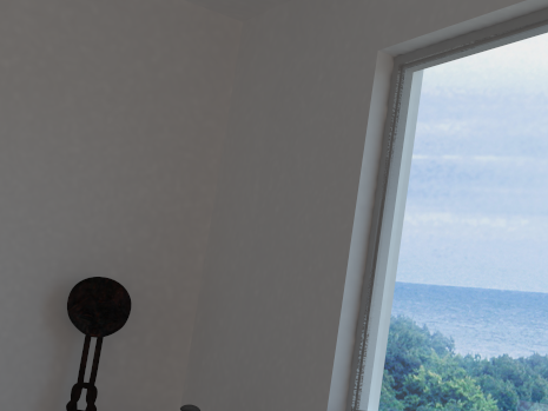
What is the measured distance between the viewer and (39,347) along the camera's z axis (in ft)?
18.6

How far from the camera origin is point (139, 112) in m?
6.08

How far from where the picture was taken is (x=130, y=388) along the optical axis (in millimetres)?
5909

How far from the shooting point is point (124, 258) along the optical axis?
596 centimetres

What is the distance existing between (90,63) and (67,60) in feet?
0.42

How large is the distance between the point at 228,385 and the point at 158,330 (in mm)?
622

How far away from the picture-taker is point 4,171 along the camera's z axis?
5.66 metres

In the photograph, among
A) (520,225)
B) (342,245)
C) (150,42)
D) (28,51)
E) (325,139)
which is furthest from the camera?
(150,42)

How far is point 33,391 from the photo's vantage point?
5.63m

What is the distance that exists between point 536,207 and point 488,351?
24.0 inches

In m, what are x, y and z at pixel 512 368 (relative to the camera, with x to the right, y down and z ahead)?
(0.93, 0.63, 4.00)

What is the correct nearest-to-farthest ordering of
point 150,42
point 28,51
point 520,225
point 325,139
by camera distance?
point 520,225, point 325,139, point 28,51, point 150,42

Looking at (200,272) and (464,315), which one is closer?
(464,315)

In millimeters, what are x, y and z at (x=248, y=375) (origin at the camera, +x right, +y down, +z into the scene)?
(-135, 891, 5477)

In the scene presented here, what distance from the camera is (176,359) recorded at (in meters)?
6.06

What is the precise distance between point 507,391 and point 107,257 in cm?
268

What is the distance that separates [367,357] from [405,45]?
149 cm

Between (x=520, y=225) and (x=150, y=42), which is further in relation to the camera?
(x=150, y=42)

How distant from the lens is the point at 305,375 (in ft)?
16.4

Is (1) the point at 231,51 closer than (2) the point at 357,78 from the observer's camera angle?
No

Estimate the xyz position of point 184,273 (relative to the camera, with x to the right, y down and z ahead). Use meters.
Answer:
(-0.52, 0.40, 6.14)

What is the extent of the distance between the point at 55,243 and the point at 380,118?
1.93 metres

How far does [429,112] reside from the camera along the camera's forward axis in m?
4.85
